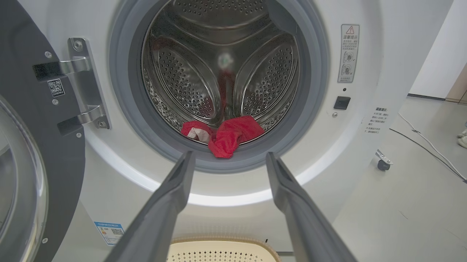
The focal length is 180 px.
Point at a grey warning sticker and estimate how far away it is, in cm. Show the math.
Location: (351, 29)
Opposite edges: (346, 82), (350, 24)
Span in pixels = √((350 - 346)² + (82 - 24)²) = 58 px
Actual span ≈ 6.8 cm
Distance from the camera = focal length × actual span / span in pixels = 180 × 6.8 / 58 = 21.1 cm
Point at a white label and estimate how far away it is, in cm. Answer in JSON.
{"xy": [111, 229], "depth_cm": 40.6}
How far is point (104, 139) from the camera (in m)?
0.286
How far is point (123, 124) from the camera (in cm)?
27.5
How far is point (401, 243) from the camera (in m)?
0.574
